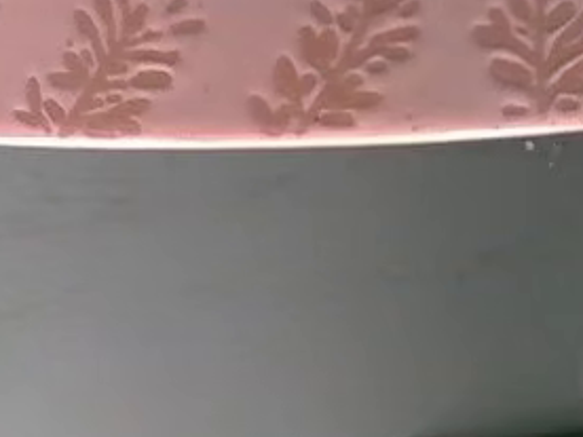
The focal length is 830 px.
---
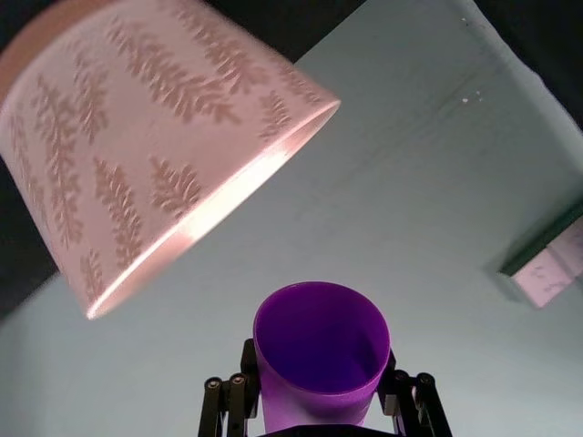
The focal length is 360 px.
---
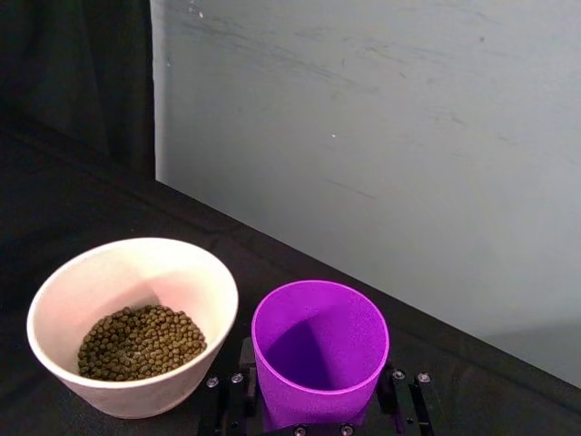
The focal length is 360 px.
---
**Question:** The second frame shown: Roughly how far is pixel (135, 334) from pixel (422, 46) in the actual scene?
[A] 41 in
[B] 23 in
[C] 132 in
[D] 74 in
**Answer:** [B] 23 in

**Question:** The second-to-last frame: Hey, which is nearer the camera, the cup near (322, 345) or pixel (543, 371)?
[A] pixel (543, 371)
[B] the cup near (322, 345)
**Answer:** [B] the cup near (322, 345)

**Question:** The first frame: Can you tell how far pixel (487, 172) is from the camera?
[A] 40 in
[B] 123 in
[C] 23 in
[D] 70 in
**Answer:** [C] 23 in

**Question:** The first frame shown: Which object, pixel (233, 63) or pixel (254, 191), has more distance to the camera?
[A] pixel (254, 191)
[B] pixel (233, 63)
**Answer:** [A] pixel (254, 191)

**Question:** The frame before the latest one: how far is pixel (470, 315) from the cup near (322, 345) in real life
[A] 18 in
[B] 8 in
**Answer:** [A] 18 in

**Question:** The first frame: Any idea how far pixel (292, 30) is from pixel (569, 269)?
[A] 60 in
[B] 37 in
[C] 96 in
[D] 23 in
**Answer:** [D] 23 in

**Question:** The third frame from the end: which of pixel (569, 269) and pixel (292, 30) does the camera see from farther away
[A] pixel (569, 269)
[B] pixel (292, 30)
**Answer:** [A] pixel (569, 269)

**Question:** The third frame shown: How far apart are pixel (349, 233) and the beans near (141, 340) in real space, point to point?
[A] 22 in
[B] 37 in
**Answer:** [A] 22 in

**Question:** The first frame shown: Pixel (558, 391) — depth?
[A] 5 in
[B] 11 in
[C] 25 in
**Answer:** [C] 25 in

